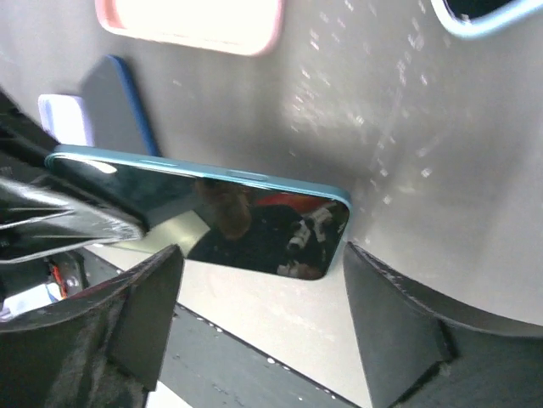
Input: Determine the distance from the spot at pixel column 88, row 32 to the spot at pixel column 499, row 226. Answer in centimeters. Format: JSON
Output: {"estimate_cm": 31.8}
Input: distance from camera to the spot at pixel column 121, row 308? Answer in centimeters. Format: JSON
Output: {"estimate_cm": 8.7}
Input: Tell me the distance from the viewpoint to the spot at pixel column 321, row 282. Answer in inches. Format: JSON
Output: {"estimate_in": 7.9}
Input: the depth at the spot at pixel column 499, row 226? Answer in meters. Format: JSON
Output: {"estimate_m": 0.137}
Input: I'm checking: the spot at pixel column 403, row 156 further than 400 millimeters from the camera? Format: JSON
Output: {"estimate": false}
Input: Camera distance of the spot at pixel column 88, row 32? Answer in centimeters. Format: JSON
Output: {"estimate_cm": 27.1}
